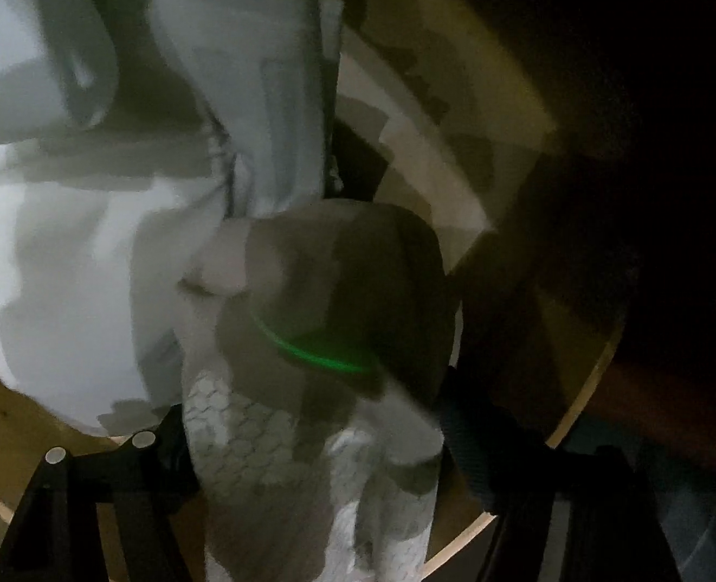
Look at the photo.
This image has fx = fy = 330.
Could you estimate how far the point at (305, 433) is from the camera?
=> 2.6 in.
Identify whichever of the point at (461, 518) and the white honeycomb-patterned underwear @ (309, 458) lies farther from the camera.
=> The point at (461, 518).
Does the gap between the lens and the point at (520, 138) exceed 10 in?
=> No.
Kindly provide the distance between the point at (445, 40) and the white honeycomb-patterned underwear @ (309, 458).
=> 7.0 in.
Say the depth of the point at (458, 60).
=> 5.1 in.
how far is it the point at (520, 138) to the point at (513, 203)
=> 1.4 in.
